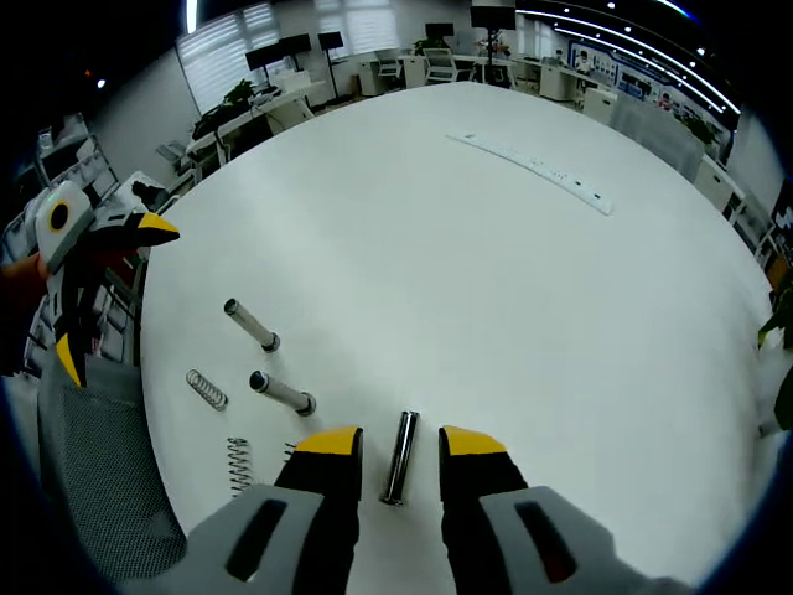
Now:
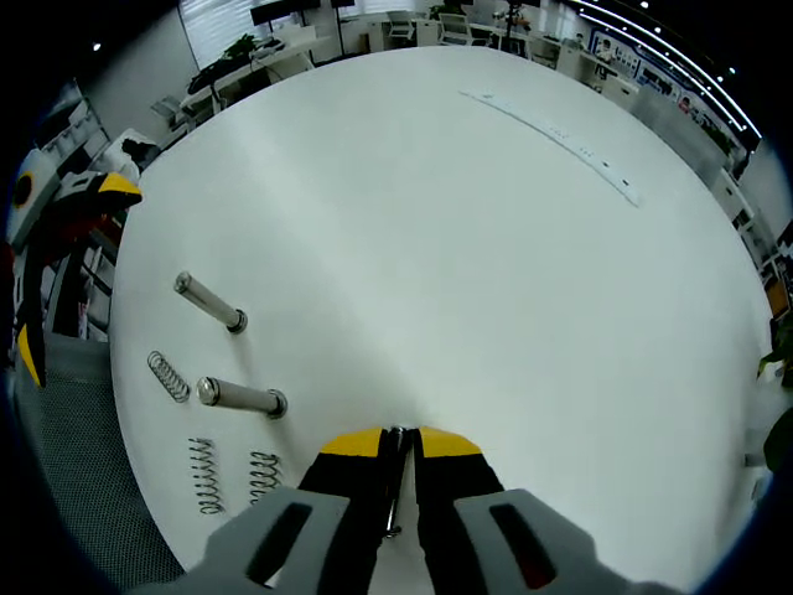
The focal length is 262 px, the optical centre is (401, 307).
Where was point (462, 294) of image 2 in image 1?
[450, 310]
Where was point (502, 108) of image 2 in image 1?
[483, 145]
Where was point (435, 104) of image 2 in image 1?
[424, 149]
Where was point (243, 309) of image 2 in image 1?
[276, 332]
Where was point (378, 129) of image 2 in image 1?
[376, 177]
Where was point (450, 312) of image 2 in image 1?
[441, 325]
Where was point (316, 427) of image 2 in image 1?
[339, 419]
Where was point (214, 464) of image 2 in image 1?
[247, 460]
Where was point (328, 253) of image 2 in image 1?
[343, 285]
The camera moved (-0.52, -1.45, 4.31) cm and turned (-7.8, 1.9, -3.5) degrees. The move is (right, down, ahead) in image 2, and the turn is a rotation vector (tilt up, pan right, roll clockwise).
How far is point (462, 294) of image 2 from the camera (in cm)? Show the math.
Same point in image 1: (450, 310)
Lens distortion: small
Without the rotation = (450, 310) rotated by (7.8, -1.9, 3.5) degrees = (442, 277)
Shift in x = 442 − 462 = -20 px
Pixels from centre = 442 − 401 = 41 px
Depth = (focal length × move right − pixels from centre × move ahead) / shift = (262 × (-0.52) − 41 × 4.31) / (-20) = (-136.24 − 176.71) / (-20) = -312.95 / (-20) = 15.6 cm
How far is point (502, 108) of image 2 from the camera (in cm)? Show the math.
Same point in image 1: (483, 145)
Lens distortion: too large to triangulate
Estimated depth ≈ 26.6 cm
